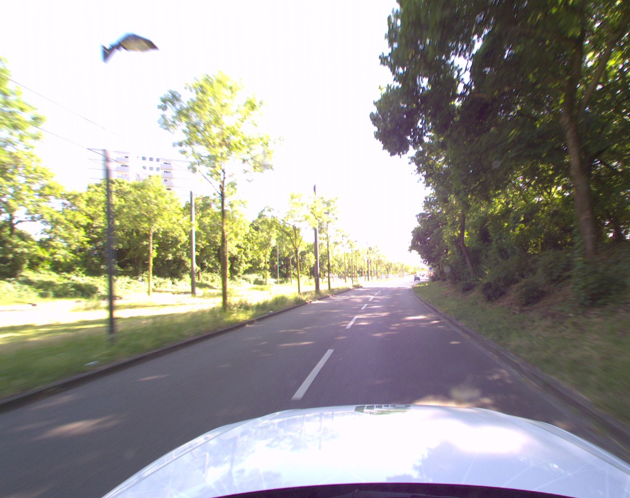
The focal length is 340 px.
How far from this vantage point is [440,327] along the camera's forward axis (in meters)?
9.54

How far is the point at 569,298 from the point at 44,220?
30946mm

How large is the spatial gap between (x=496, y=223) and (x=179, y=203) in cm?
1977

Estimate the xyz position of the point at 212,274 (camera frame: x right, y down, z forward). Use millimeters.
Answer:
(-14703, 3931, 55745)

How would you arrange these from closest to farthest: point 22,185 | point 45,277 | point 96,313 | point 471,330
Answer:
point 471,330
point 96,313
point 22,185
point 45,277

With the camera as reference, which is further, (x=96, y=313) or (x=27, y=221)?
(x=27, y=221)

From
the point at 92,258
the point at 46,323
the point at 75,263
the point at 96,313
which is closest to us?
the point at 46,323

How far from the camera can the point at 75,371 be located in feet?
19.0

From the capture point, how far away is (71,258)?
3032cm

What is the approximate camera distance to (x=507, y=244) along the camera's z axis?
18560 millimetres

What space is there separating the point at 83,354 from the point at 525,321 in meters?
8.95

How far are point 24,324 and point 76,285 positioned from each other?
21194 mm

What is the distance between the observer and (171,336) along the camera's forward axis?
8425 millimetres

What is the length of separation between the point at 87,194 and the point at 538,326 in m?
35.1

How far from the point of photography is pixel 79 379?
219 inches

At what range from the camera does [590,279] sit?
6396mm

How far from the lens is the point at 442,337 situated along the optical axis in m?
8.07

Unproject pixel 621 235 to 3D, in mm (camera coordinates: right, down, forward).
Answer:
(12764, -639, 12193)

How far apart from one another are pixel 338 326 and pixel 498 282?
676 cm

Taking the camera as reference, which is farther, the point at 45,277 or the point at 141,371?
the point at 45,277

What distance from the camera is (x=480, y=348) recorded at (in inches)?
257

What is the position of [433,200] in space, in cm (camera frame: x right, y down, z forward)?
(673, -271, 1851)

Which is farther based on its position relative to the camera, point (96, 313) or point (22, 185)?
point (22, 185)
